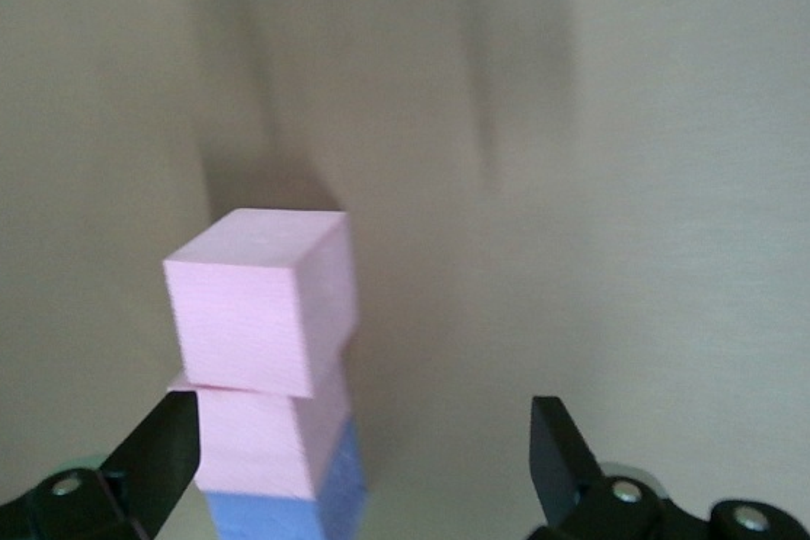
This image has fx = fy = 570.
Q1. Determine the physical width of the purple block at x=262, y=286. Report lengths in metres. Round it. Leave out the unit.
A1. 0.08

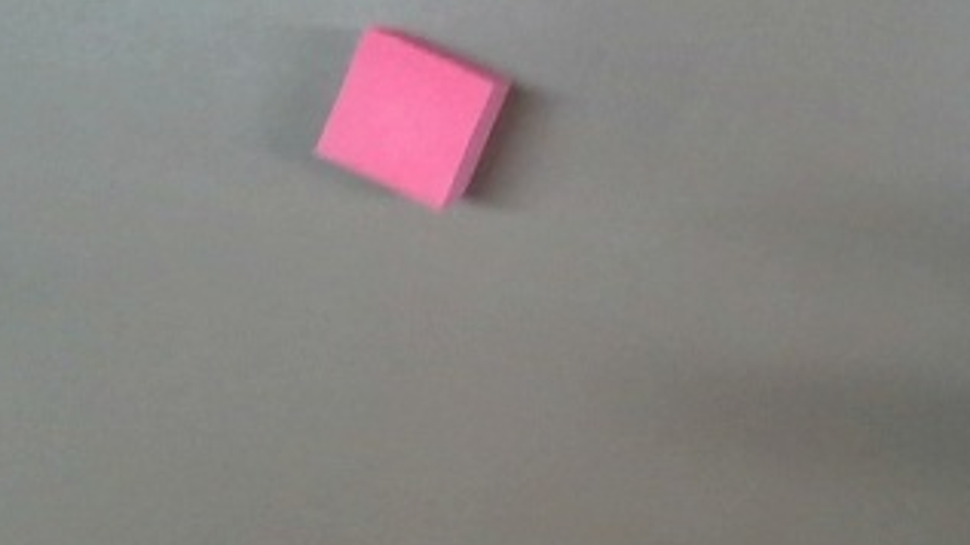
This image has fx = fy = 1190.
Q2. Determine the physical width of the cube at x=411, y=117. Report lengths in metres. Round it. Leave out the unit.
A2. 0.06

